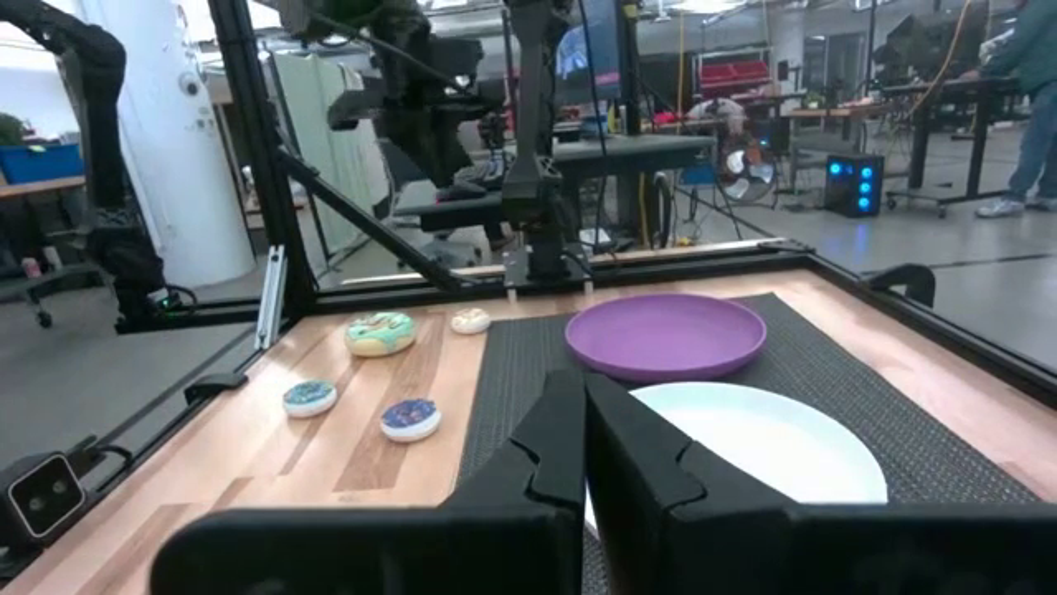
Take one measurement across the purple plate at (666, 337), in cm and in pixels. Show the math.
True size: about 19.2 cm
Opposite edges: (567, 338), (765, 338)
Size in pixels = 765 - 567 = 198 px
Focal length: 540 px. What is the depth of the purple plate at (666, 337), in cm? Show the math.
Depth = focal length * true size / size in pixels = 540 * 19.2 / 198 = 52.4 cm
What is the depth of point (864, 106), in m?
3.694
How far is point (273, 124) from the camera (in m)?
0.700
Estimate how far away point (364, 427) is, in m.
0.471
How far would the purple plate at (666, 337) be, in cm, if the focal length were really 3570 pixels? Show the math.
Depth = focal length * true size / size in pixels = 3570 * 19.2 / 198 = 346.2 cm
